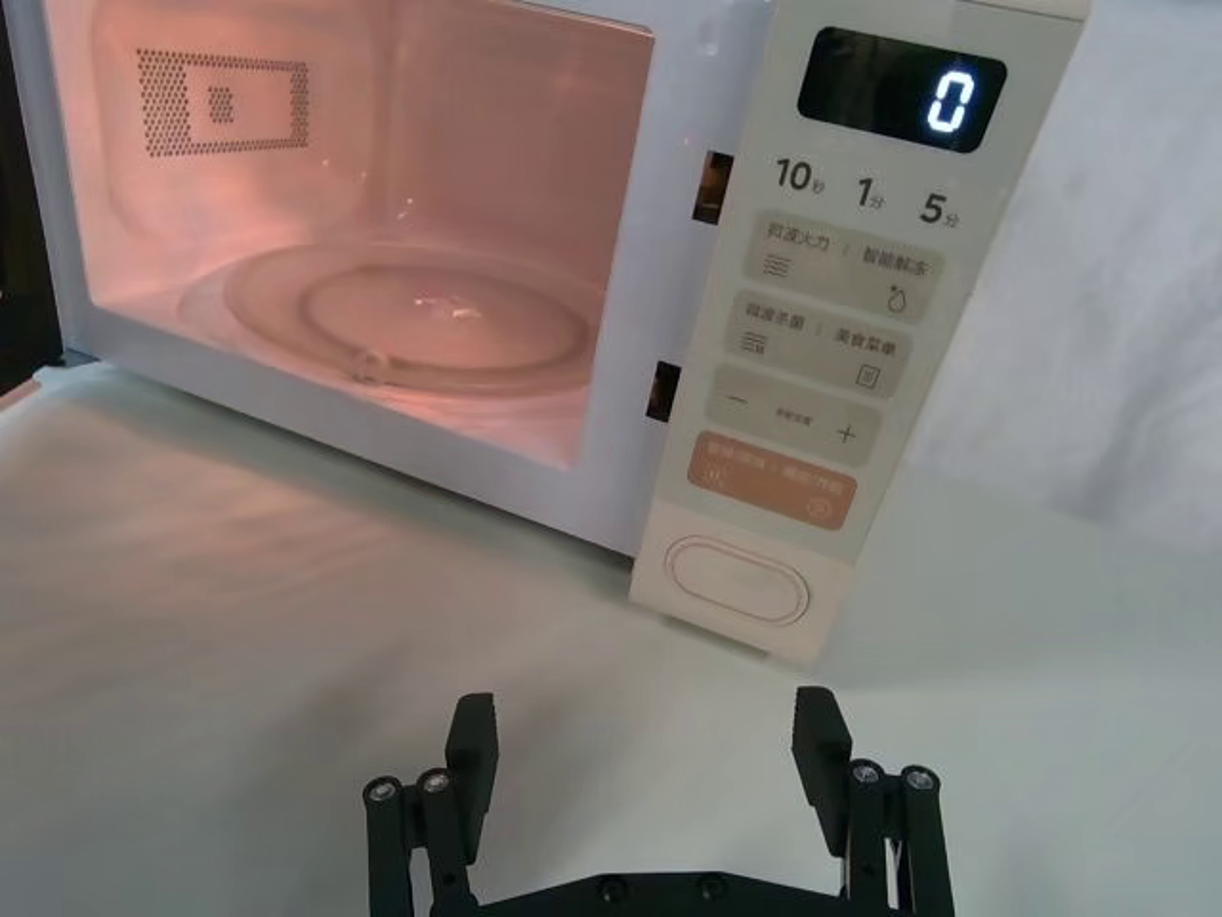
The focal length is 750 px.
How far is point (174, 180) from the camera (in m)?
0.423
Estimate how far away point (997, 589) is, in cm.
41.3
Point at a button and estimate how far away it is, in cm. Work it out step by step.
Location: (757, 587)
Edges: (667, 555), (809, 605)
Apparent span = sqrt((809 - 667)^2 + (605 - 555)^2) = 151 px
Physical span: about 5.8 cm
Distance = focal length * physical span / apparent span = 750 * 5.8 / 151 = 28.8 cm
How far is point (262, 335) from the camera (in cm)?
38.6
